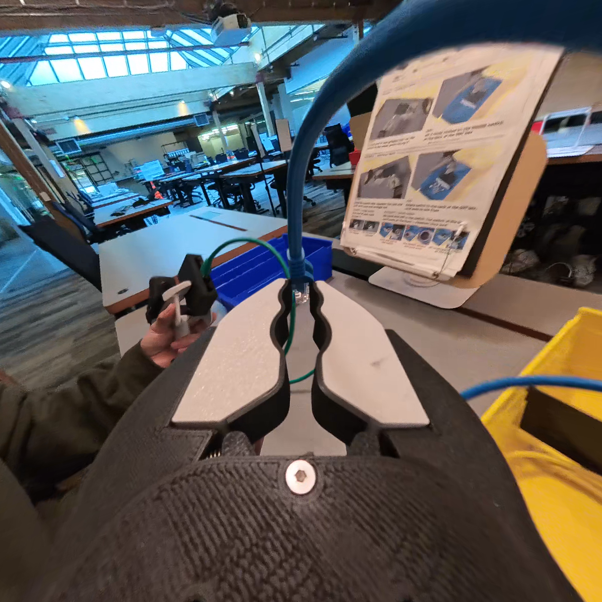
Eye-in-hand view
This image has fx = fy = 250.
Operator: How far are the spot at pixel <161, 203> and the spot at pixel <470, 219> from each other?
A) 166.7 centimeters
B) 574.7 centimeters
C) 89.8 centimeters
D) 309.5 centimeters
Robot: D) 309.5 centimeters
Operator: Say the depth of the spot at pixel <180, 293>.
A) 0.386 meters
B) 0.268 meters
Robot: A) 0.386 meters
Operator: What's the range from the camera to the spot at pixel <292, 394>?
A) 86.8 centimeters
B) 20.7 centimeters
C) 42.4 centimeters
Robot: C) 42.4 centimeters
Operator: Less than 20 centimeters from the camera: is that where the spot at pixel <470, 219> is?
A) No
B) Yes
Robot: A) No
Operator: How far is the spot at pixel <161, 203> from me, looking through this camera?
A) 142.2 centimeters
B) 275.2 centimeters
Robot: B) 275.2 centimeters
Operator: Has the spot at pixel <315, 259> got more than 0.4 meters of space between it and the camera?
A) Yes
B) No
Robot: A) Yes
